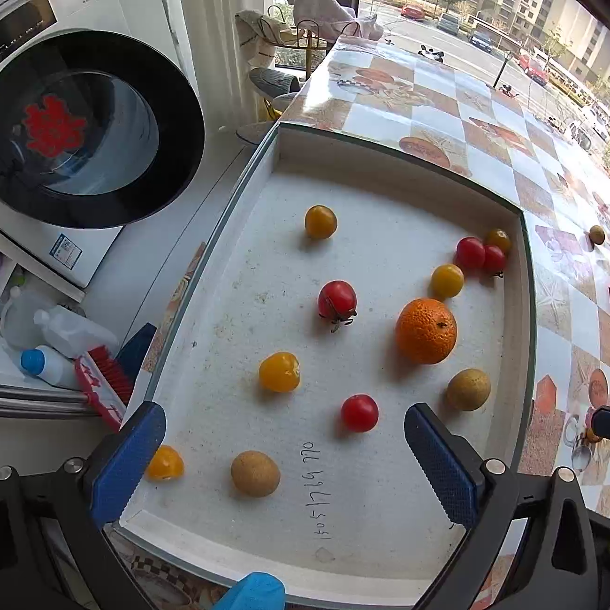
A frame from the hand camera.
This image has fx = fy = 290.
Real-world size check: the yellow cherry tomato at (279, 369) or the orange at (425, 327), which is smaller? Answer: The yellow cherry tomato
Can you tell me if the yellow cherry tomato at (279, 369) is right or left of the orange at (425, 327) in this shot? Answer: Left
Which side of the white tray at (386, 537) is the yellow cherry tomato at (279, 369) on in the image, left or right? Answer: Left
